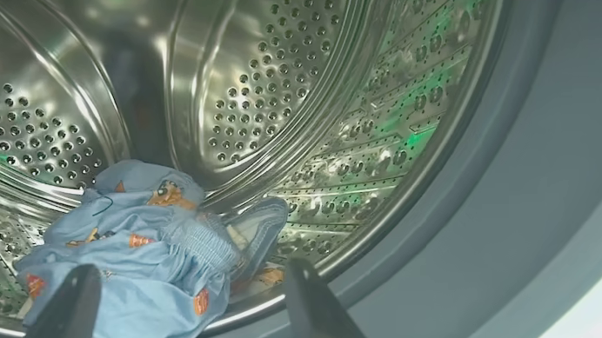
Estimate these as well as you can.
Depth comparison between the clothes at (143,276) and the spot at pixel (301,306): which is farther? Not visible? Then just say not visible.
The clothes at (143,276)
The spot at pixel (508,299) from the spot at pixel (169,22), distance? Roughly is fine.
14 inches
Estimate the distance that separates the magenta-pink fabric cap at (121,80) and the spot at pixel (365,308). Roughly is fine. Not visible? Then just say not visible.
not visible
